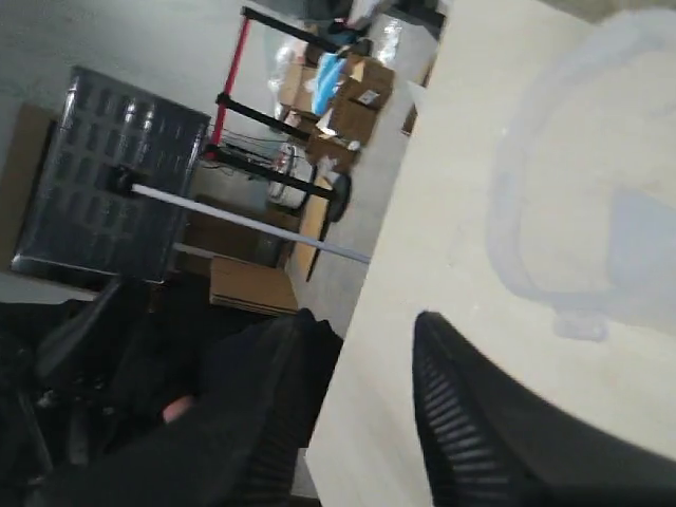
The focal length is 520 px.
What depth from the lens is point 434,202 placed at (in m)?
0.578

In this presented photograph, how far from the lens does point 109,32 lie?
3.276 meters

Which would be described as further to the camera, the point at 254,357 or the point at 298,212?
the point at 298,212

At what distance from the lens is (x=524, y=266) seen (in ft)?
1.363

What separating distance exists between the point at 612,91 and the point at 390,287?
12.73 inches

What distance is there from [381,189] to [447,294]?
1995 mm

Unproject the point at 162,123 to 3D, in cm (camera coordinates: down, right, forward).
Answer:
(-24.1, -38.7, 115.4)

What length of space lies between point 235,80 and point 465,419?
3.587m

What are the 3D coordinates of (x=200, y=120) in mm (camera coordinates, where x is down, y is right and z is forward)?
(-255, -314, 1194)

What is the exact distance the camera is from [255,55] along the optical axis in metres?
3.489

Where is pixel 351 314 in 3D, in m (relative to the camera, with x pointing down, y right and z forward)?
(0.376, 0.063, 2.387)

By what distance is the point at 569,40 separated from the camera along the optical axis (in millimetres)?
438

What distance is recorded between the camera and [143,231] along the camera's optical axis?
1184 millimetres

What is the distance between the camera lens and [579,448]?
6.3 centimetres

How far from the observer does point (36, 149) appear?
10.699 ft

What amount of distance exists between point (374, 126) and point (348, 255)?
1657 millimetres

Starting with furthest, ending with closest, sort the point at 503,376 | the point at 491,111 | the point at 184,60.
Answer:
the point at 184,60 → the point at 491,111 → the point at 503,376

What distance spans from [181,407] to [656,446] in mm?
759

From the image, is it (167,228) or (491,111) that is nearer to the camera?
(491,111)

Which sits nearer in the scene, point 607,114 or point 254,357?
point 254,357

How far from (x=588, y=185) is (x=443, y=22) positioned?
3.080 feet

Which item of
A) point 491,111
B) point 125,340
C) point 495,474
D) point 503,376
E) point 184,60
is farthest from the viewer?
point 184,60

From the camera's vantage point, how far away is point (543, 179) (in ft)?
1.389
